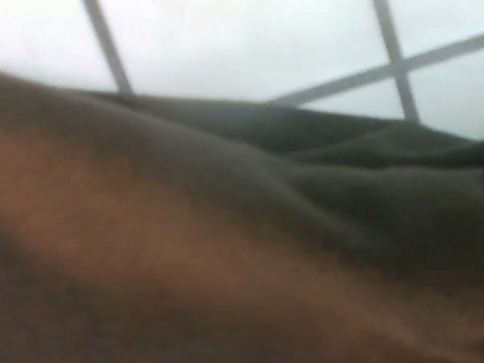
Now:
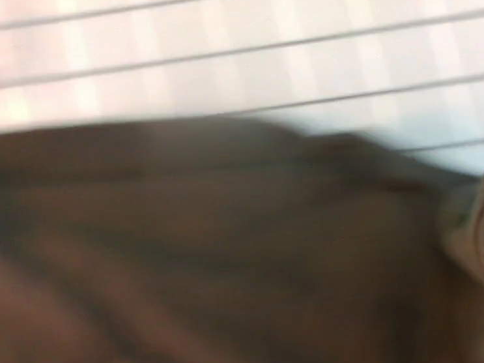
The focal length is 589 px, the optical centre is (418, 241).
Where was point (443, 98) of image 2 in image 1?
out of view
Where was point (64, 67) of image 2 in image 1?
out of view
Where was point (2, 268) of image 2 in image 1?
out of view
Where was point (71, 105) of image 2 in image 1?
out of view
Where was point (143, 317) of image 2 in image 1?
out of view
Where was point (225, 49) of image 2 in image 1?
out of view
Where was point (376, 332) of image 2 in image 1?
out of view
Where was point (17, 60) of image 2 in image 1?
out of view
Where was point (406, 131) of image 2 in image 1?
out of view
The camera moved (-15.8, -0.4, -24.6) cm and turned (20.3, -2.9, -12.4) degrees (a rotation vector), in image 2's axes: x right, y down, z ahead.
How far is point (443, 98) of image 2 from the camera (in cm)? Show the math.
Same point in image 1: out of view, so can't triangulate
Estimated depth ≈ 36.6 cm
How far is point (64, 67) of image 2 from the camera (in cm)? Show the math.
Same point in image 1: out of view, so can't triangulate
Estimated depth ≈ 38.5 cm
